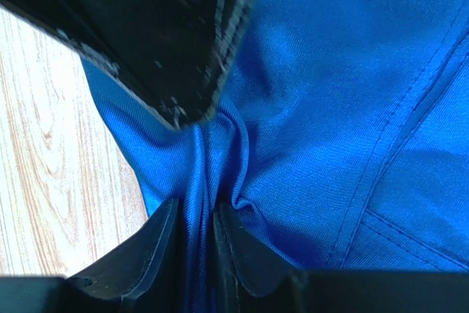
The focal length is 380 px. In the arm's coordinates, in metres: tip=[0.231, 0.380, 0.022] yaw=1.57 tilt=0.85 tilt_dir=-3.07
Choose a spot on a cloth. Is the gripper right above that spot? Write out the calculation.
Cloth: at (386, 149)
Where the gripper would land: (193, 211)
Error right in the image: about 0.073 m
Error up in the image: about 0.023 m
Image right, in the arm's axes = (cos(yaw), sin(yaw)) = (cos(1.57), sin(1.57)) = (0.001, 1.000)
Image up, in the arm's axes = (-sin(yaw), cos(yaw)) = (-1.000, 0.001)
Move = error right * image right + error up * image up = 0.073 * (0.001, 1.000) + 0.023 * (-1.000, 0.001) = (-0.023, 0.073) m
New position = tip + move = (0.231, 0.380) + (-0.023, 0.073) = (0.208, 0.453) m
Distance to move = sqrt((-0.023)^2 + 0.073^2) = 0.077 m
Lined up (within 0.02 m)? 0.077 >= 0.02, so no
